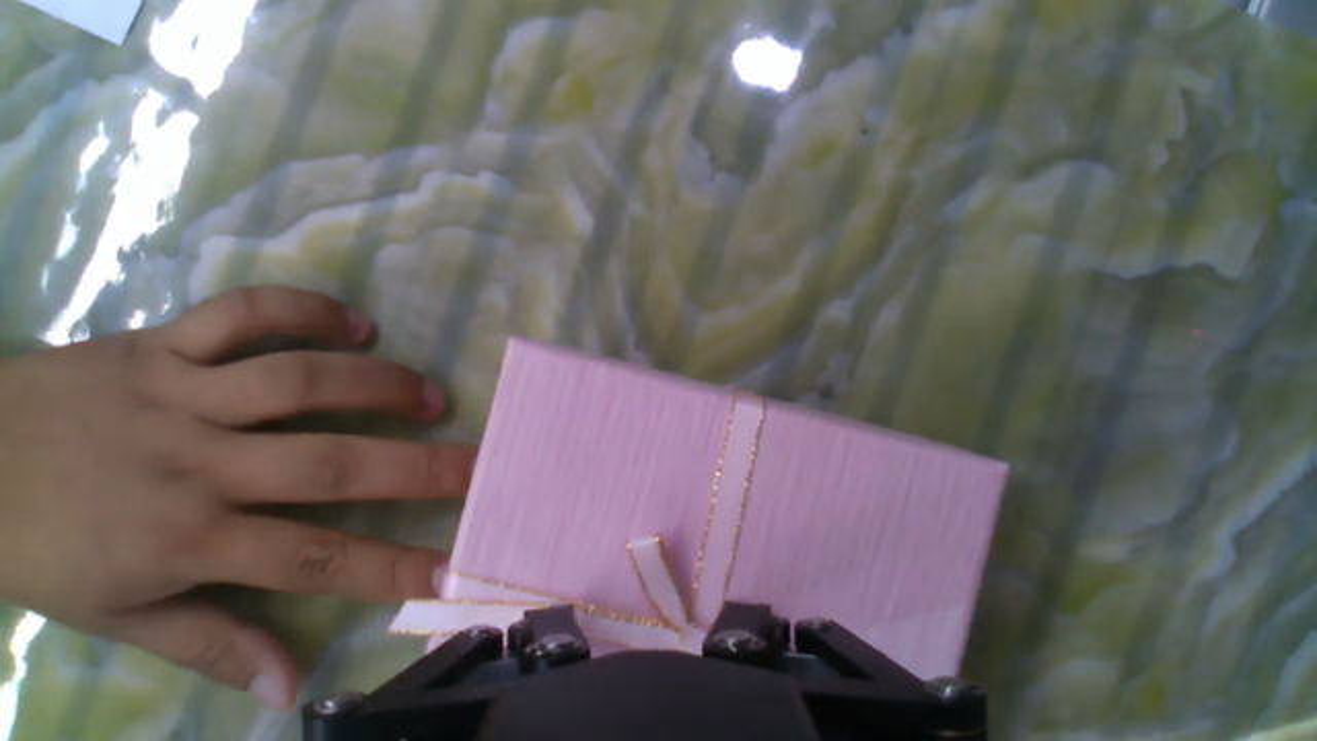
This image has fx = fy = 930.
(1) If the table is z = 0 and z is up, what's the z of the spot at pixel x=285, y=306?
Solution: It's 1.1 inches up.
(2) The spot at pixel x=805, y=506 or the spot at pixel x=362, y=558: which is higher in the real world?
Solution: It's the spot at pixel x=805, y=506.
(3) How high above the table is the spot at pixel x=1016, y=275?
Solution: Its height is 0.0 inches.
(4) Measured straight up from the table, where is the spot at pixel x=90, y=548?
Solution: It's 2.5 inches up.
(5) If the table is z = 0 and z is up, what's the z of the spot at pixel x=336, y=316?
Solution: Its height is 0.6 inches.
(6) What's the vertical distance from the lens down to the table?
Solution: It's 13.5 inches up.
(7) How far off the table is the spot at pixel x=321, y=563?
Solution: It's 1.7 inches up.
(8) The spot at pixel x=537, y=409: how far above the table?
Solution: Its height is 3.2 inches.
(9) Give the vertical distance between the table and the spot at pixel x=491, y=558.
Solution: Its height is 4.3 inches.
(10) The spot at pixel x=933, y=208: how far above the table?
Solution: It's 0.0 inches up.
